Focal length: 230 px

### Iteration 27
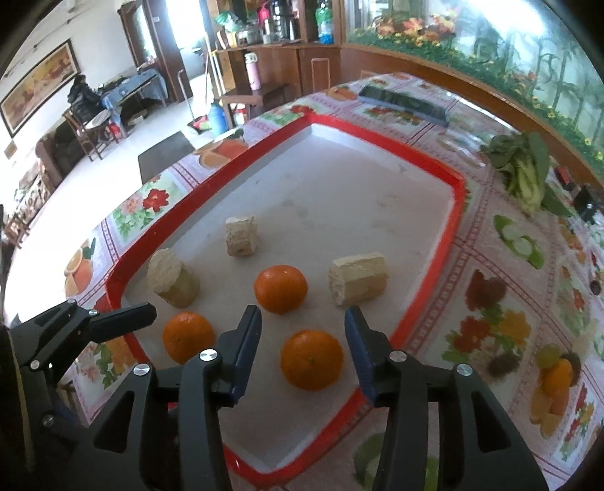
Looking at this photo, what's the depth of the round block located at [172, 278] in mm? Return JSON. {"value_mm": 145}

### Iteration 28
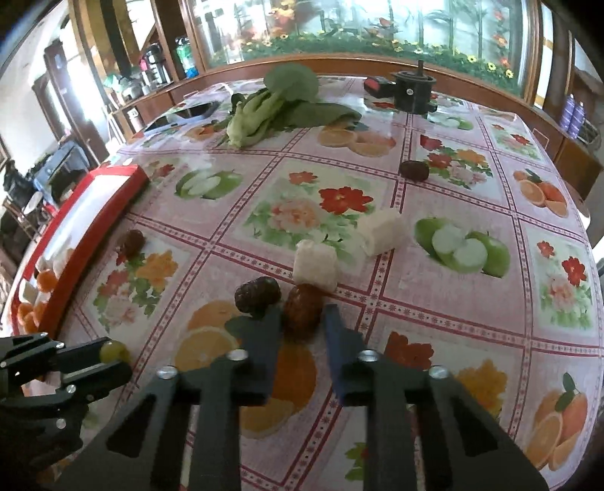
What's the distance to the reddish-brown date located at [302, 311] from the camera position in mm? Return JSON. {"value_mm": 117}

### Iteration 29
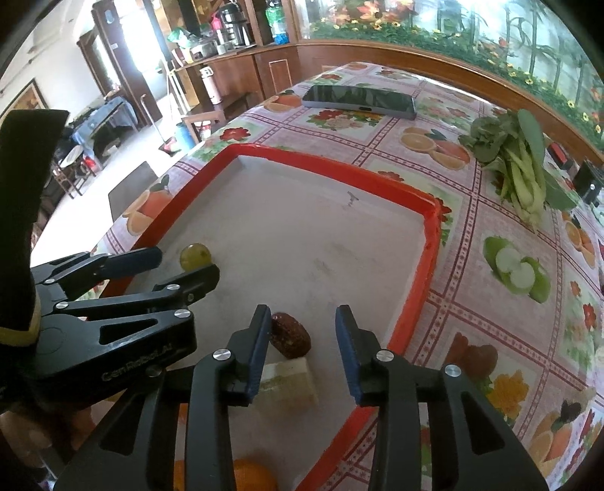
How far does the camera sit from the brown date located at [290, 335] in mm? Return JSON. {"value_mm": 123}
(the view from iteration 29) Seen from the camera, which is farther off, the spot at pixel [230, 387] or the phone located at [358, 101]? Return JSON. {"value": "phone located at [358, 101]"}
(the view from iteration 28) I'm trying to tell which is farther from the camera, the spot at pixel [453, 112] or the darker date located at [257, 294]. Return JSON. {"value": "spot at pixel [453, 112]"}
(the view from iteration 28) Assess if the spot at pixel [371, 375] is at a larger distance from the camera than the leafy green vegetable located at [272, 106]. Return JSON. {"value": false}
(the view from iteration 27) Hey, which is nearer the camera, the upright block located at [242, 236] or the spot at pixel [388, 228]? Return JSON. {"value": "upright block located at [242, 236]"}
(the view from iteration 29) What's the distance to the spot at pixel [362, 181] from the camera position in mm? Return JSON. {"value_mm": 168}
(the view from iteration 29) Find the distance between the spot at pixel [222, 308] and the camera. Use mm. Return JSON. {"value_mm": 152}
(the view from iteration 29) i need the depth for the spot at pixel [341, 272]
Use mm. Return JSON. {"value_mm": 154}
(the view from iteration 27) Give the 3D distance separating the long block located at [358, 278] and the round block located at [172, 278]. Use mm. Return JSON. {"value_mm": 126}
